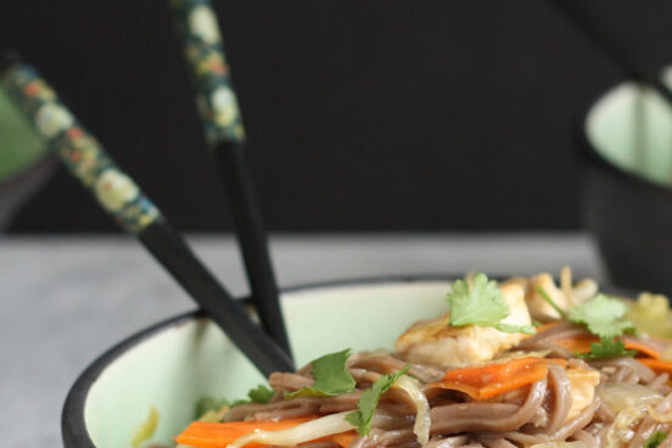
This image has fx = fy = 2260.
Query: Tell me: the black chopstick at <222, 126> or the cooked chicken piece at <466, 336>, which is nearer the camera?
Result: The cooked chicken piece.
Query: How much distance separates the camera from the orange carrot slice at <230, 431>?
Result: 46.9 centimetres.
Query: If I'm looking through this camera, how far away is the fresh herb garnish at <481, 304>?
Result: 48.6 centimetres.
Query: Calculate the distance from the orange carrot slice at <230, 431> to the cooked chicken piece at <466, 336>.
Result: 5.4 centimetres.
